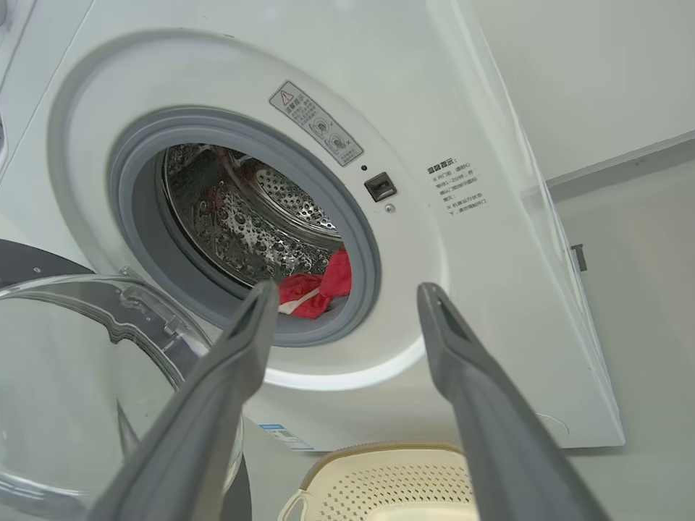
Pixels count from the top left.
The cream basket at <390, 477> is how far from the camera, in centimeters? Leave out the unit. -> 49.9
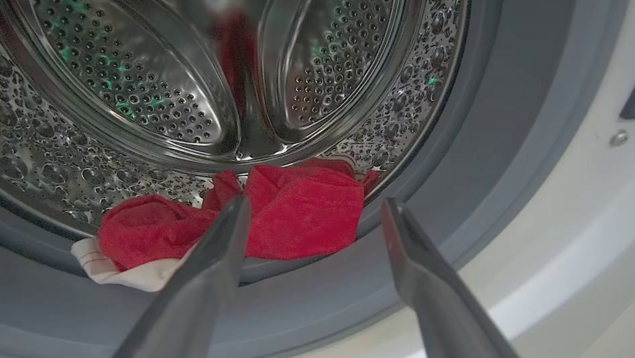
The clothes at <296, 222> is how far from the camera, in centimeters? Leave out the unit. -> 19.4
